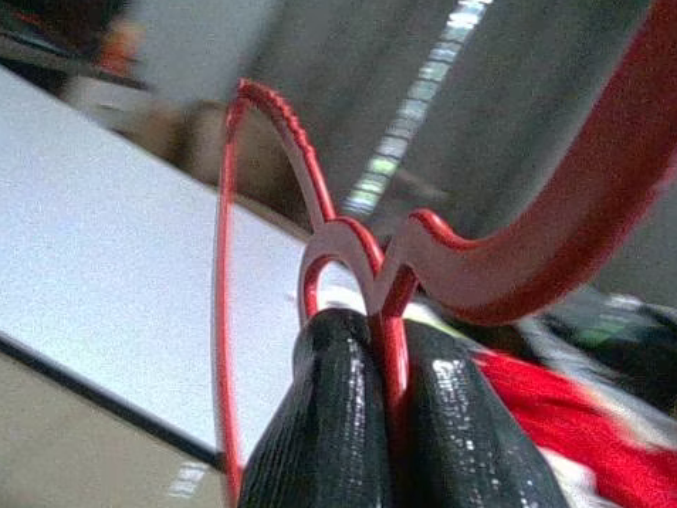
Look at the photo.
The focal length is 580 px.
depth check: the point at (159, 424) vs the point at (439, 442), which is farther

the point at (159, 424)

dist the point at (447, 402) to the point at (359, 392), in meters?

roughly 0.010 meters

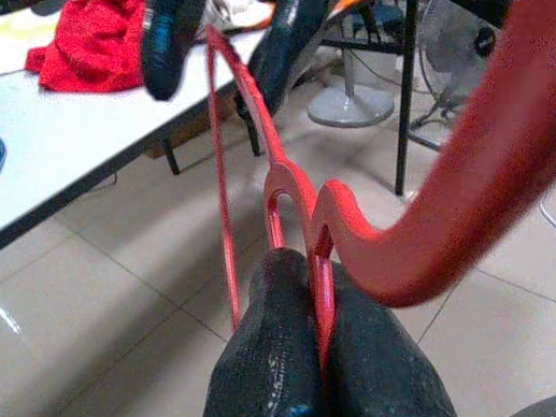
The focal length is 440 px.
depth check: the point at (414, 398) vs the point at (83, 38), which is farther

the point at (83, 38)

dist the point at (430, 224) to the point at (69, 65), in meters?

roughly 0.604 meters

